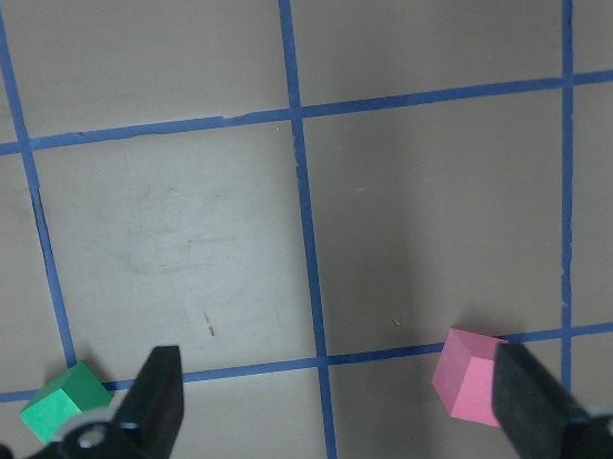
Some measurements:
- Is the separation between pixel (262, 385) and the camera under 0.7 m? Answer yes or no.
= Yes
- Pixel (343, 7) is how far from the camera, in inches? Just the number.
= 17
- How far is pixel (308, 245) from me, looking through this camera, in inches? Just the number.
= 19
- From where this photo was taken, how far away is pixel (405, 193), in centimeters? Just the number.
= 47
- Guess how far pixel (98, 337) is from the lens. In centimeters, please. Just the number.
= 49
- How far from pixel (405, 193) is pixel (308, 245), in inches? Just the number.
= 4
